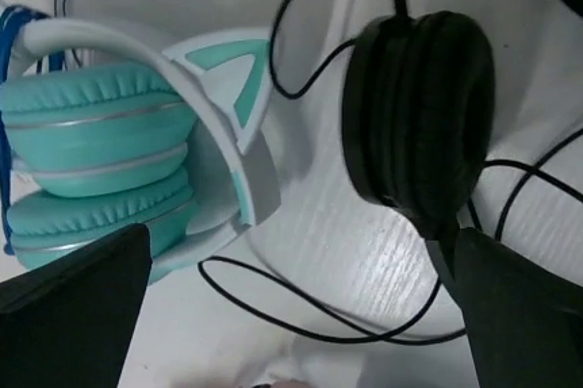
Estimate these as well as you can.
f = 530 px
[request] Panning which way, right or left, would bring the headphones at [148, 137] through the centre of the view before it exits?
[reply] Left
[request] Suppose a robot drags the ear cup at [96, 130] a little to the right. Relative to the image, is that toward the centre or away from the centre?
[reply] Toward the centre
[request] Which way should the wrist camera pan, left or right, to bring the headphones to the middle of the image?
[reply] Left
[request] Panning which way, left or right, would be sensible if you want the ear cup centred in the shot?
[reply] Left
